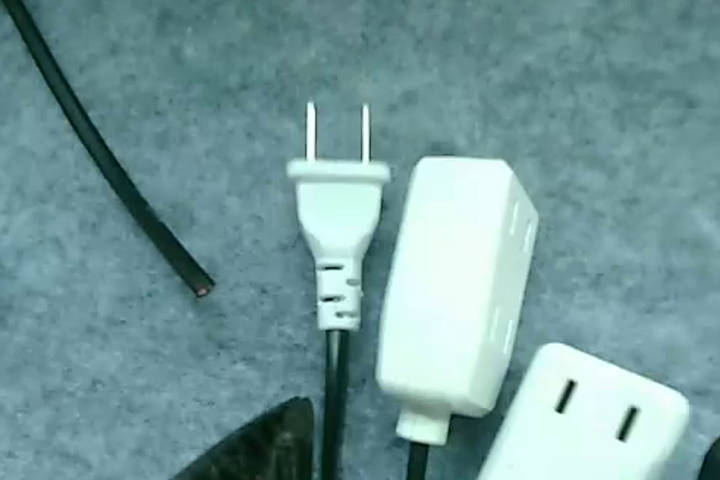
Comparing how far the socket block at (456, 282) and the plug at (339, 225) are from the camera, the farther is the plug.
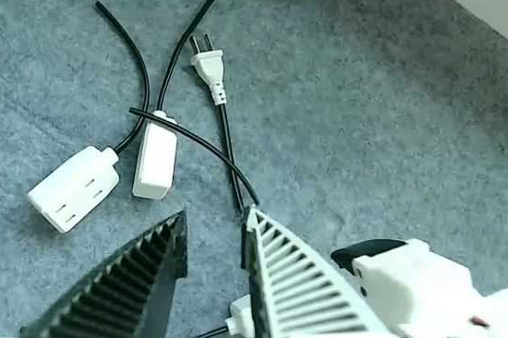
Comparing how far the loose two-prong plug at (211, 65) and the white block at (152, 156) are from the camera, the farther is the loose two-prong plug.
